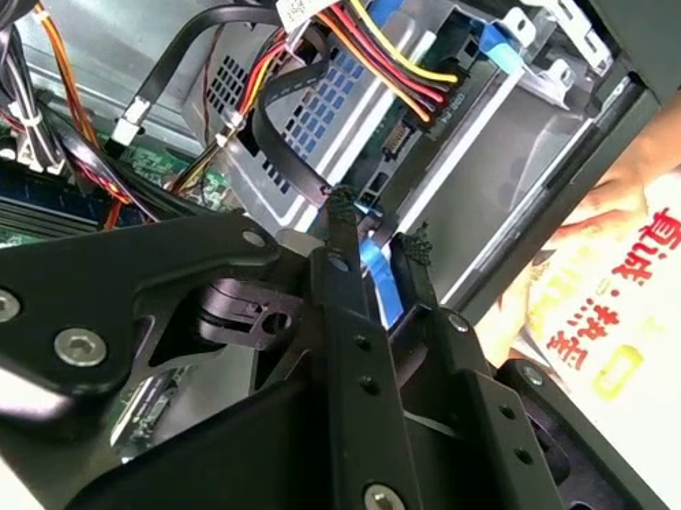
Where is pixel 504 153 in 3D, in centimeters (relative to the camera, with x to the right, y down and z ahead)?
(7.8, -4.8, 26.2)

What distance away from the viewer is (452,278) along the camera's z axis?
24.8cm

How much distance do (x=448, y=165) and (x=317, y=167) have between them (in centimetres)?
5.1

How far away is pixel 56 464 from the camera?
0.207ft

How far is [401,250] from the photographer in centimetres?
15.9

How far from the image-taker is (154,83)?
0.737 ft

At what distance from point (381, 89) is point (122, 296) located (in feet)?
0.448

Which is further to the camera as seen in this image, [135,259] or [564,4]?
[564,4]

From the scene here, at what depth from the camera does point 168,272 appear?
0.087 meters

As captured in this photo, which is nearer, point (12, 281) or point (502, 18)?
point (12, 281)

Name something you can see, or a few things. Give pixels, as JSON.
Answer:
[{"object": "disk wire", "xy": [385, 282]}]

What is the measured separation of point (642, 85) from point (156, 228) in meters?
0.199

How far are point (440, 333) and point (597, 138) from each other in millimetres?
141

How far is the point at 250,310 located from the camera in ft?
0.360

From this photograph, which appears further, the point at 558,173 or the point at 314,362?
the point at 558,173

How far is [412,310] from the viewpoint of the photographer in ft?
0.459

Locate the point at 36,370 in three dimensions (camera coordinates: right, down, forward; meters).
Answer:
(-0.035, 0.013, 0.061)

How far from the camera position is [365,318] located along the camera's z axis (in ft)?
0.333
